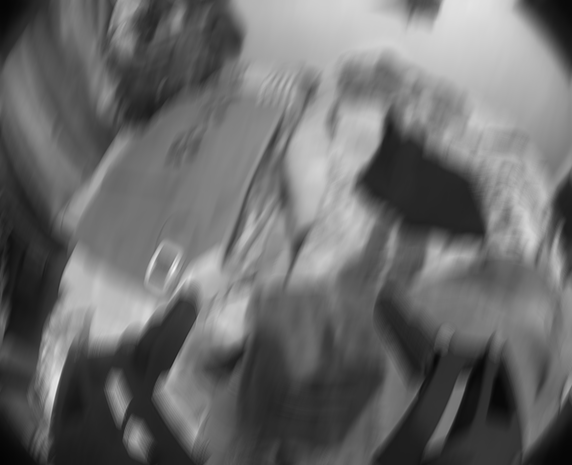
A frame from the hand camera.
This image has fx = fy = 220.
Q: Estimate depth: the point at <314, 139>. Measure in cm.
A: 39
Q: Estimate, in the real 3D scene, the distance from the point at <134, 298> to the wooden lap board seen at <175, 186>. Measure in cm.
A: 21
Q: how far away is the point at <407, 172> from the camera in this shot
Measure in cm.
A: 32
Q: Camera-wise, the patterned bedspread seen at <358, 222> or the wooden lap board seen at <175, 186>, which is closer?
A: patterned bedspread
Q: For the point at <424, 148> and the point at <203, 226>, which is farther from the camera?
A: point at <424, 148>
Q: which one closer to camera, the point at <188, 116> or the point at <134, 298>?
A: point at <134, 298>
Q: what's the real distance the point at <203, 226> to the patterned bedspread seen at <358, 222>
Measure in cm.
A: 21
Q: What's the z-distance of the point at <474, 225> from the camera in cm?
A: 27
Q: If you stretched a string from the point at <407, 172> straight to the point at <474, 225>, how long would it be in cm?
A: 16
